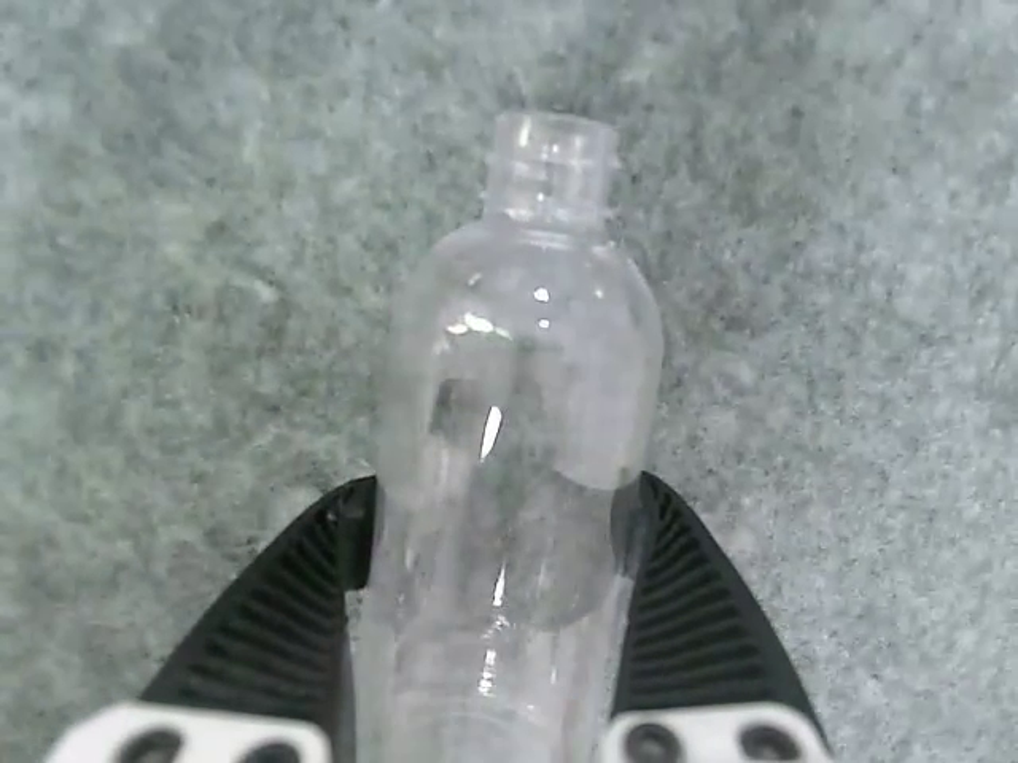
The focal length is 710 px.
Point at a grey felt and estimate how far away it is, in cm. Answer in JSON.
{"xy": [228, 170], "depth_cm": 11.5}
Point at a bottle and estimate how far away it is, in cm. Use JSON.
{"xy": [525, 372], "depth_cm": 12.1}
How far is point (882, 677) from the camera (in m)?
0.169
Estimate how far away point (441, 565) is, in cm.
12.7
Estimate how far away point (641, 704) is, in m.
0.084
